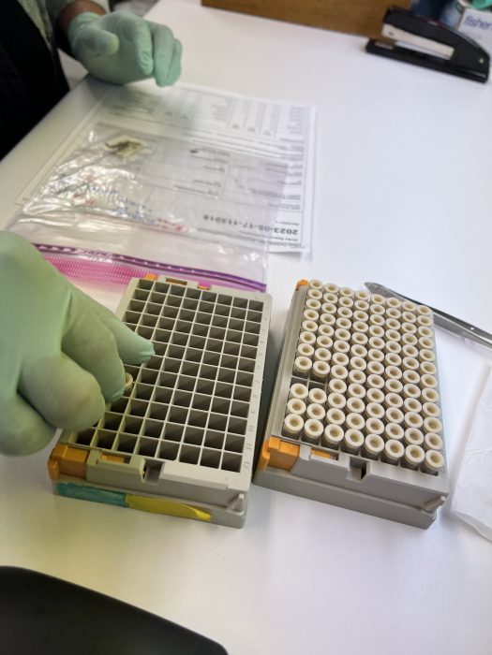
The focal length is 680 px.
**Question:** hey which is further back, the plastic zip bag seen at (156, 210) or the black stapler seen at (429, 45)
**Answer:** The black stapler is the more distant one.

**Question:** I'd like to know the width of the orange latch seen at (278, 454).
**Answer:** Just about 0.7 inches.

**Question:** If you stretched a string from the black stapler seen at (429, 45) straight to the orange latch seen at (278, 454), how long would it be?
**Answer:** They're about 24.4 inches apart.

